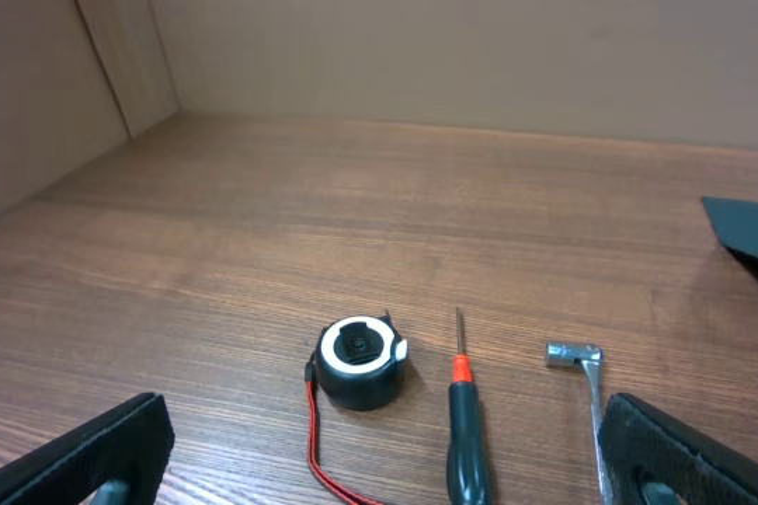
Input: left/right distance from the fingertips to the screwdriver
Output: 3.8 cm to the right
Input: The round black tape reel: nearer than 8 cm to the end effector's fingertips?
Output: no
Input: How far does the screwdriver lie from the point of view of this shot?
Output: 22.0 cm
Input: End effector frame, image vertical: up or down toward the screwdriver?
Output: down
